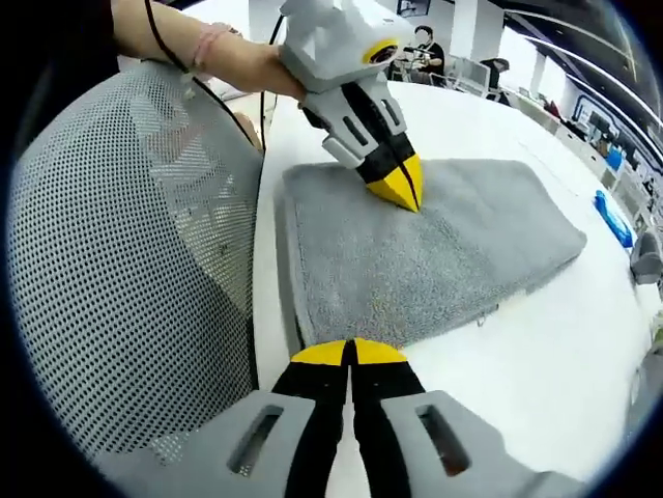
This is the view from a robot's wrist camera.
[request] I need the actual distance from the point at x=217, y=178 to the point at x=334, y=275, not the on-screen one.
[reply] around 5.4 inches
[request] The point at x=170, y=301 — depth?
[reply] around 3.7 inches
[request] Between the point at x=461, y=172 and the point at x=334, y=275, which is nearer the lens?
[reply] the point at x=334, y=275
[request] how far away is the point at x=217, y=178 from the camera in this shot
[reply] around 6.7 inches
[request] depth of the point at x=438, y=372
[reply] around 4.4 inches
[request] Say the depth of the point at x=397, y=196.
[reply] around 7.0 inches
